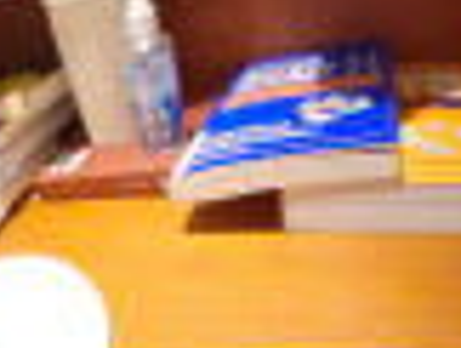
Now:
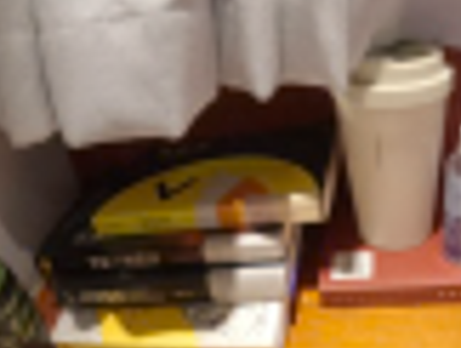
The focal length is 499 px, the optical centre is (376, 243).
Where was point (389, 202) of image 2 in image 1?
[92, 97]
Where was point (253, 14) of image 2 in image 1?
out of view
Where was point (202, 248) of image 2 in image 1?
out of view
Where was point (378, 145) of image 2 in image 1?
[69, 41]
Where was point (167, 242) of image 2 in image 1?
out of view
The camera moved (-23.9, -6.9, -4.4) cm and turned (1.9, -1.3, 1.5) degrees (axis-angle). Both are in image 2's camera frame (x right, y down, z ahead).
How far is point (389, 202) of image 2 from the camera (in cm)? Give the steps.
Match in image 1: (92, 97)
Lens distortion: too large to triangulate
Depth ≈ 40.2 cm
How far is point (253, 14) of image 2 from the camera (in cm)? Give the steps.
Match in image 1: out of view, so can't triangulate
Depth ≈ 25.6 cm
